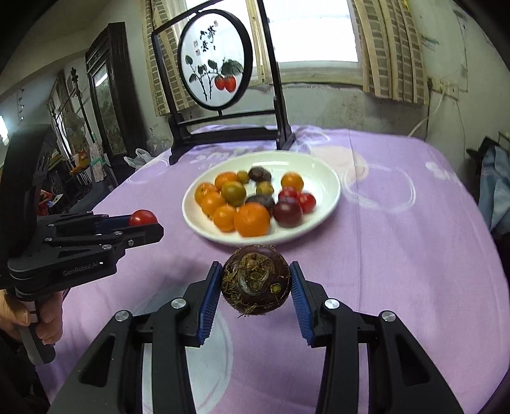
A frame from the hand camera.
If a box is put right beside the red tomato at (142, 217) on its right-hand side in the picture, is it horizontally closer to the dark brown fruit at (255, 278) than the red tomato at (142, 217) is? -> yes
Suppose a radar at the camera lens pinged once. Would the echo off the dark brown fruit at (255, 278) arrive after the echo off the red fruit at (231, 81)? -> no
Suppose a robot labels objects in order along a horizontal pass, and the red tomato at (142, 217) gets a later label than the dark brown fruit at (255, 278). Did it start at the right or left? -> right
